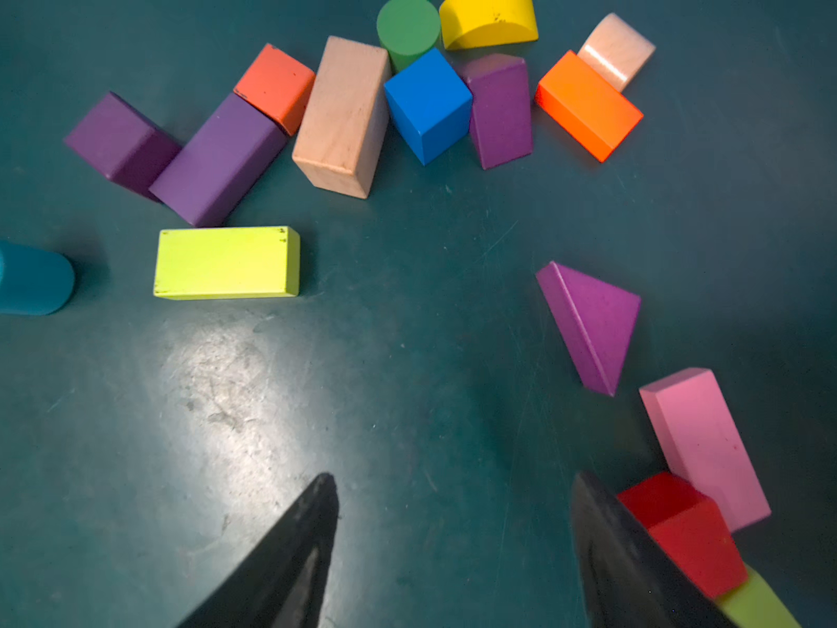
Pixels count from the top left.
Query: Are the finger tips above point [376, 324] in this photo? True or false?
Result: False.
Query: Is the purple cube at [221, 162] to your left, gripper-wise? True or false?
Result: True.
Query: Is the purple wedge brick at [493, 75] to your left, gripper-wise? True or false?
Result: False.
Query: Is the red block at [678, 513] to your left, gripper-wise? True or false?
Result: False.
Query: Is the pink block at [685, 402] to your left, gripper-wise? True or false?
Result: False.
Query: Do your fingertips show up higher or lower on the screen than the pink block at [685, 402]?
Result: Lower.
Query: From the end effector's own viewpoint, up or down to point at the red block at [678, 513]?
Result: Down.
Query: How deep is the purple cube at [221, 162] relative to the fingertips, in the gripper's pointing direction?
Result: Around 4.6 in.
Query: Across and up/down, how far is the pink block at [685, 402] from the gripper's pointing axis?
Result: Right by 4.2 in; down by 0.9 in.
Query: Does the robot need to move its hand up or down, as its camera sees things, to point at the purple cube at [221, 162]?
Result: Up.
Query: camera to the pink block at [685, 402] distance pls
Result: Around 6.2 in.
